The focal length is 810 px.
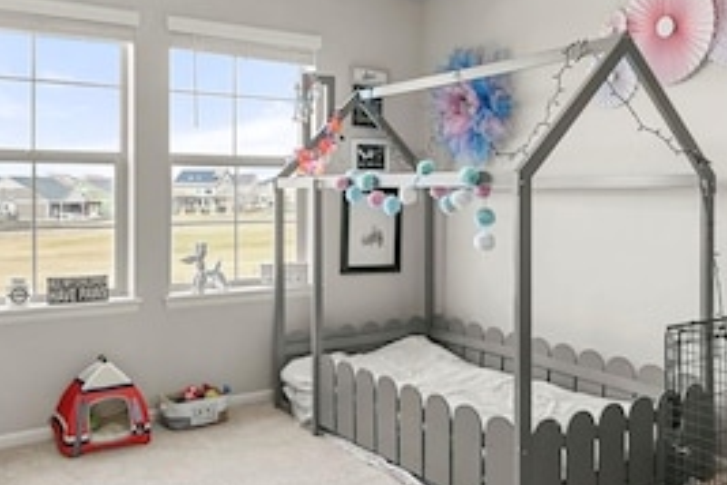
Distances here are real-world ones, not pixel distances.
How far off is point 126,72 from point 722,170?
281 centimetres

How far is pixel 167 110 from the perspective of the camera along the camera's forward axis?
412cm

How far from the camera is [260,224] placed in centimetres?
452

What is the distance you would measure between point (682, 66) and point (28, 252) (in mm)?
3072

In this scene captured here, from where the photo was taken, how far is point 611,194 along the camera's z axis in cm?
377

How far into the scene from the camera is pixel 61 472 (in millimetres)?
3501

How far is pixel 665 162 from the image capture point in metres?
3.52

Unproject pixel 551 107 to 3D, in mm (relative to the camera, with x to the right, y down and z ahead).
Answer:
(900, -647, 3786)

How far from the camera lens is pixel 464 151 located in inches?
178

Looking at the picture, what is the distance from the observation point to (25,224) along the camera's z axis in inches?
153

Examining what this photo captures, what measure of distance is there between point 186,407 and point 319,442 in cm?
68

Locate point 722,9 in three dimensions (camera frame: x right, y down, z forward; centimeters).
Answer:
(148, -96, 321)

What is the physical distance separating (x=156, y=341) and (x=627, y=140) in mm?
2490

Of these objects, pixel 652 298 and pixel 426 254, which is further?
pixel 426 254

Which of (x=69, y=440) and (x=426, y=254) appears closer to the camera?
(x=69, y=440)

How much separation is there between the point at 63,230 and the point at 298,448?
152 cm

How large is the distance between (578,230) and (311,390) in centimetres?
152

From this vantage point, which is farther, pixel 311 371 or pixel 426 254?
pixel 426 254

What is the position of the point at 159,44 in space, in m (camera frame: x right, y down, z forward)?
(-1.01, -0.99, 4.06)

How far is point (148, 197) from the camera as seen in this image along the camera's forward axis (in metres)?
4.08

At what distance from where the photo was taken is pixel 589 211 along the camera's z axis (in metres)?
3.89
